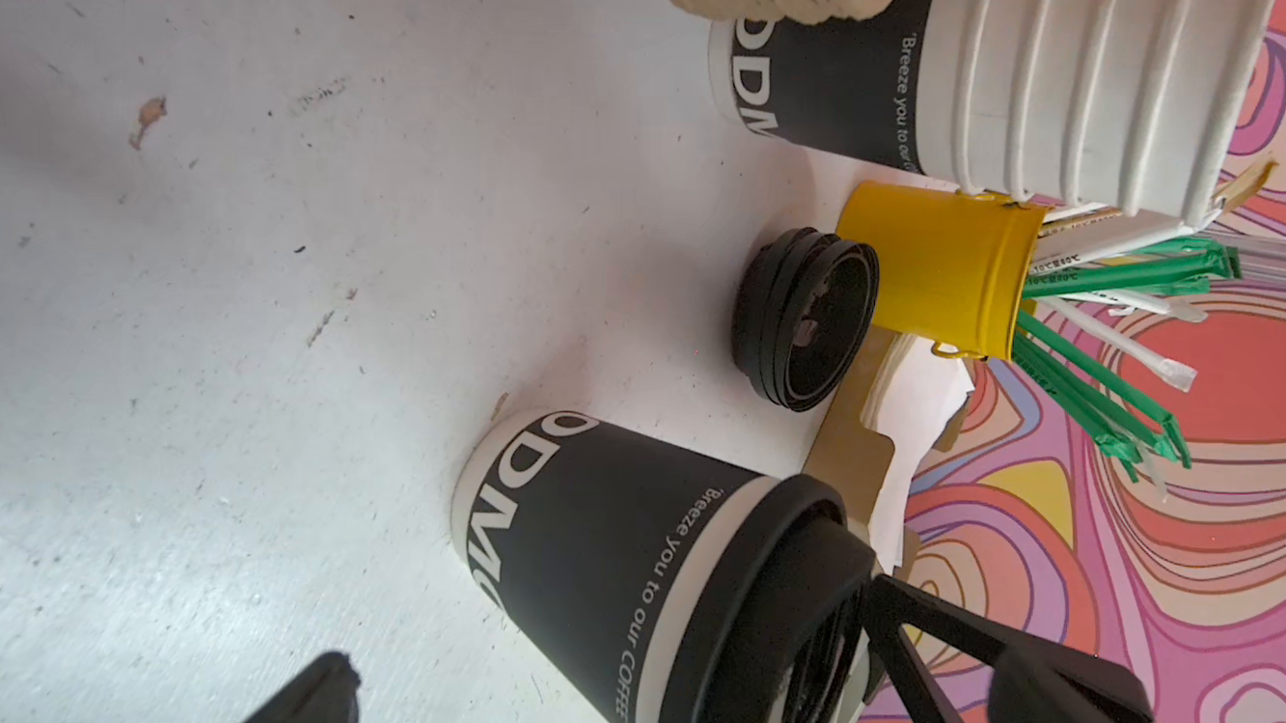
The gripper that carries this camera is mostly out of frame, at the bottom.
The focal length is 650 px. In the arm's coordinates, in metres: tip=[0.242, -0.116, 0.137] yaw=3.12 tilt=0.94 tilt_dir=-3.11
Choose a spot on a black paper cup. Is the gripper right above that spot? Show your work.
Black paper cup: pixel (677, 573)
Where the gripper would land: (268, 415)
Error right in the image ≈ 0.048 m
Error up in the image ≈ -0.035 m
Image right, in the arm's axes = (cos(yaw), sin(yaw)) = (cos(3.12), sin(3.12)) = (-1.000, 0.022)
Image up, in the arm's axes = (-sin(yaw), cos(yaw)) = (-0.022, -1.000)
Move = error right × image right + error up × image up = 0.048 × (-1.000, 0.022) + (-0.035) × (-0.022, -1.000) = (-0.047, 0.036) m
New position = tip + move = (0.242, -0.116) + (-0.047, 0.036) = (0.195, -0.080) m
Length of the move = √((-0.047)² + 0.036²) = 0.059 m
Lined up (within 0.02 m)? 0.059 ≥ 0.02, so no
